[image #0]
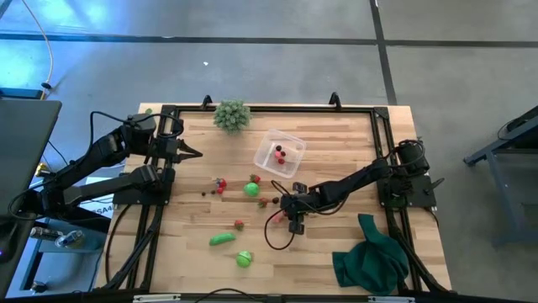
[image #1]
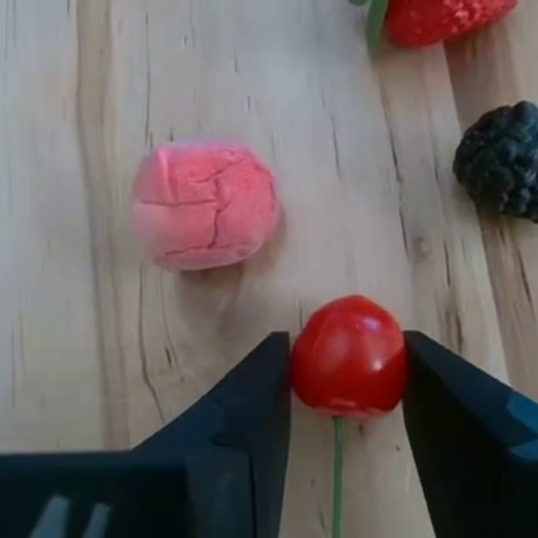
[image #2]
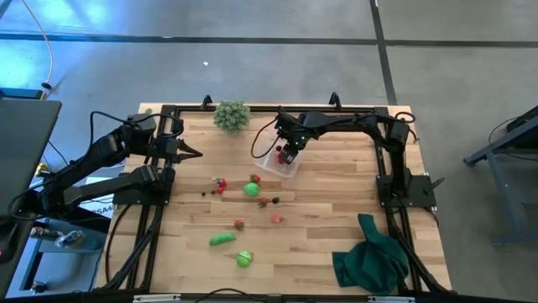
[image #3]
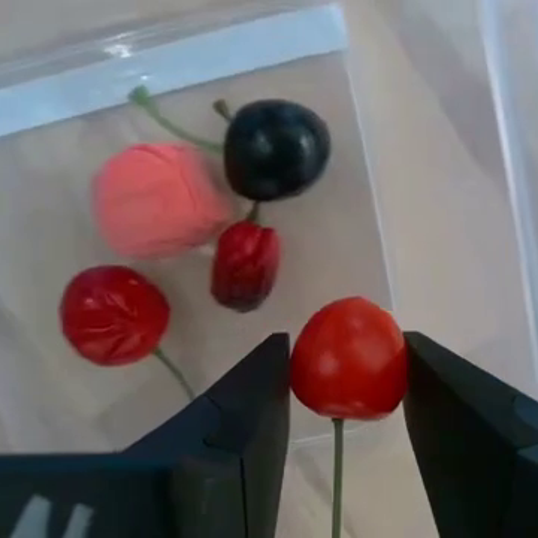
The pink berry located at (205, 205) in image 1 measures three centimetres across.
